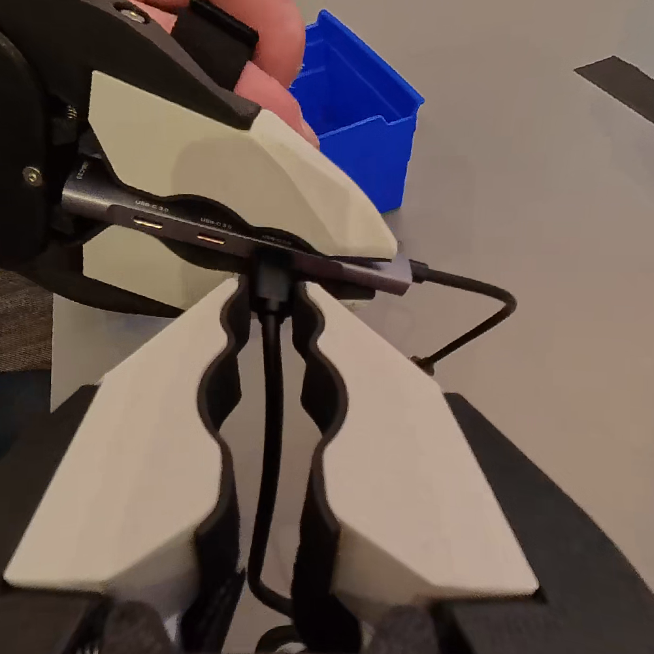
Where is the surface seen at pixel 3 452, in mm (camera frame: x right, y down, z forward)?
(-263, 102, 396)

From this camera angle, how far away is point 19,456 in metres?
0.075

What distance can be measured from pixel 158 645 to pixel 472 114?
1.971 feet

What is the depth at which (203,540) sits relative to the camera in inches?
2.64

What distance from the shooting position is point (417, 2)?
0.761 metres

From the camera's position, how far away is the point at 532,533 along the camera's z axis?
0.239ft

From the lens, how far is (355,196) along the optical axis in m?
0.149

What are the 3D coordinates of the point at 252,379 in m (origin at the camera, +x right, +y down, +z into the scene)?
(-0.058, 0.039, 0.384)

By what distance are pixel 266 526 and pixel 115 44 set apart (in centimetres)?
12.5

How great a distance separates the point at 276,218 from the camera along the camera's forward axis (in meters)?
0.145

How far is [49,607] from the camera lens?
0.186ft

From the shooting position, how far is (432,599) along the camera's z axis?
6.4 cm

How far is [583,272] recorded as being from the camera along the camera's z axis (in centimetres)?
42.2

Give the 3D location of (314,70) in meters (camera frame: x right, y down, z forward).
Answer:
(-0.017, -0.267, 0.557)

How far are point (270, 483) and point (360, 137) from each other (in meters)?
0.330

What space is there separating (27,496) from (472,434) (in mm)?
68
